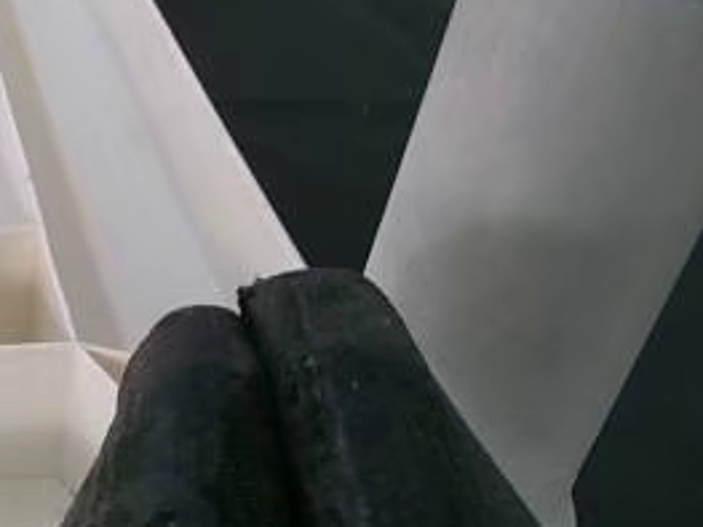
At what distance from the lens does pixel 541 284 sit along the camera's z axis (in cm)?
13.6

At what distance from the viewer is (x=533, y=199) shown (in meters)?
0.131

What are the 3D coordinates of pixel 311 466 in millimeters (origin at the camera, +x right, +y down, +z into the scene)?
(-3, 13, 70)

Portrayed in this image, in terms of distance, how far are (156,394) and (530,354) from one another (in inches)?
2.89

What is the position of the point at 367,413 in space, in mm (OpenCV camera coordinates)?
(1, 10, 72)

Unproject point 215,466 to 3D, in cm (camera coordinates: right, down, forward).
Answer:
(-0.8, 1.3, 6.8)

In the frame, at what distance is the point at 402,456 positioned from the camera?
68 mm

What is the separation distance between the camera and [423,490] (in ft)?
0.217

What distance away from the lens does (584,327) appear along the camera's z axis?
0.140 m

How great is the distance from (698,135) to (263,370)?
67mm

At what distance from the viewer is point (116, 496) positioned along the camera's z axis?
2.69 inches

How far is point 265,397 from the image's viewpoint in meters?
0.078

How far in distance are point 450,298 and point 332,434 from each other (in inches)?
2.83

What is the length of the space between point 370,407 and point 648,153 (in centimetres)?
6.7

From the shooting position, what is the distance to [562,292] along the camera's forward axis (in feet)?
0.448

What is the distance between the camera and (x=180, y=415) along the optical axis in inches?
2.89
